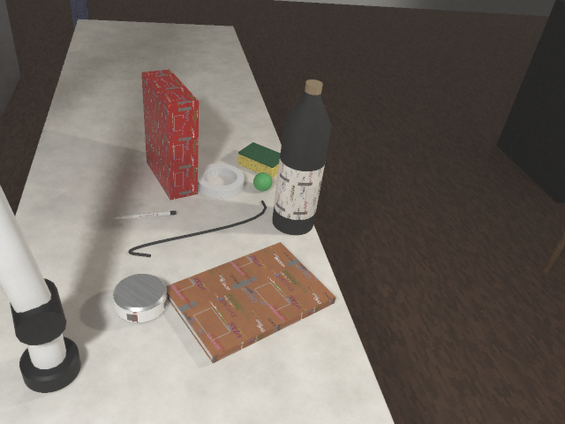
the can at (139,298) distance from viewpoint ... 82.5 cm
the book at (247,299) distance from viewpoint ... 87.3 cm
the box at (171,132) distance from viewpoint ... 100.6 cm
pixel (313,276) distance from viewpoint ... 93.8 cm
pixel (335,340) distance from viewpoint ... 84.4 cm
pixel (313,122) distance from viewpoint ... 91.0 cm
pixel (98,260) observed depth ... 93.2 cm
